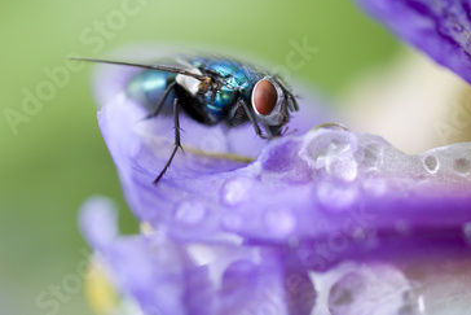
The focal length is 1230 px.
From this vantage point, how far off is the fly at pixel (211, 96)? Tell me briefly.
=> It's roughly 6.1 cm from the lens.
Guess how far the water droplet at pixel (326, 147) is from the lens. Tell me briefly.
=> About 5.5 cm from the camera.
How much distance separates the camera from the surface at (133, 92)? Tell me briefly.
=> Looks like 6.1 cm.
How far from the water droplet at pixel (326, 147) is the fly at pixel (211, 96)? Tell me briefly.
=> They're about 0.8 cm apart.
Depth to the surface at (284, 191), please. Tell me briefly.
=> Close to 5.4 cm.
